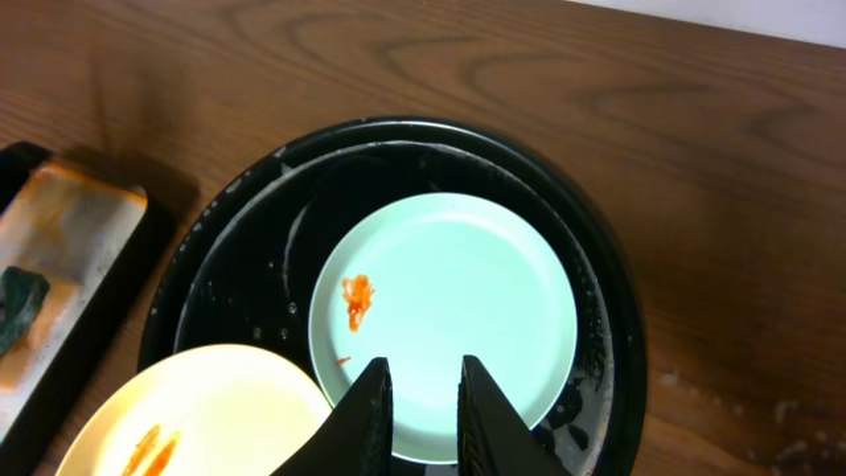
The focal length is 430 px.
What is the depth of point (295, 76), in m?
0.423
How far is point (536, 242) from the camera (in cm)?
31.2
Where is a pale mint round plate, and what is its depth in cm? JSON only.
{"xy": [459, 265], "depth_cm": 32.1}
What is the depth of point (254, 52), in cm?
44.3
